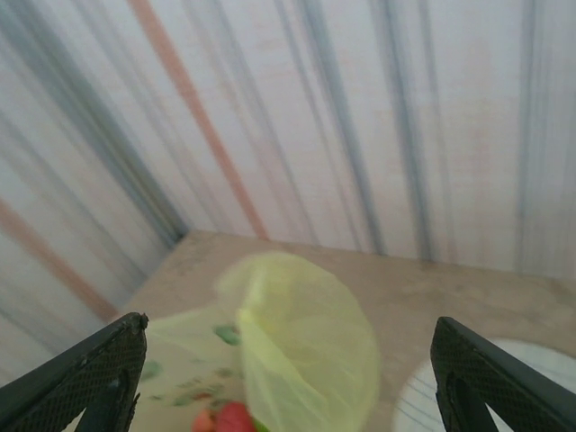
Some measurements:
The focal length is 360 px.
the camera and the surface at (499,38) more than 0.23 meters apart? yes
